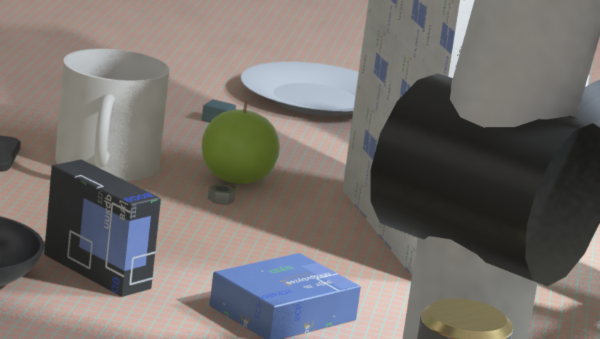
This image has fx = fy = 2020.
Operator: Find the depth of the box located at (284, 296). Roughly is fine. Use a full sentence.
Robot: Looking through the camera, the box located at (284, 296) is about 5 feet away.
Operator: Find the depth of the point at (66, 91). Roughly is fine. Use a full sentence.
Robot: Looking through the camera, the point at (66, 91) is about 5 feet away.
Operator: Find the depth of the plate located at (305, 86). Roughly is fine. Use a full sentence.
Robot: Looking through the camera, the plate located at (305, 86) is about 6 feet away.
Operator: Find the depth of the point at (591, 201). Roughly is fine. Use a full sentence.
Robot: Looking through the camera, the point at (591, 201) is about 4 feet away.
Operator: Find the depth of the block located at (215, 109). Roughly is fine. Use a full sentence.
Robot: Looking through the camera, the block located at (215, 109) is about 6 feet away.
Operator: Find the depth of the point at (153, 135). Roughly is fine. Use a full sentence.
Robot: Looking through the camera, the point at (153, 135) is about 5 feet away.
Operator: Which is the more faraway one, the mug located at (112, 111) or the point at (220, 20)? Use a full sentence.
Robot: Between the mug located at (112, 111) and the point at (220, 20), the greater distance from the camera belongs to the point at (220, 20).
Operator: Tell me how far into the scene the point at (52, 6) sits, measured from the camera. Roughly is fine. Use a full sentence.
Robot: The image puts the point at (52, 6) at a depth of 7 feet.
